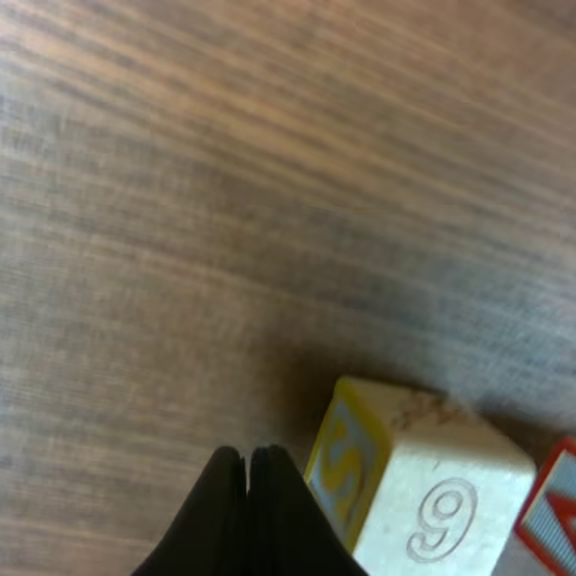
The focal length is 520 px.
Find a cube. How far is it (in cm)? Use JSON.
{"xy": [418, 474], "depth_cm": 9.0}
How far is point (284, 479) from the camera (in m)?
0.077
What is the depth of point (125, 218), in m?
0.102
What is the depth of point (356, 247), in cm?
11.1
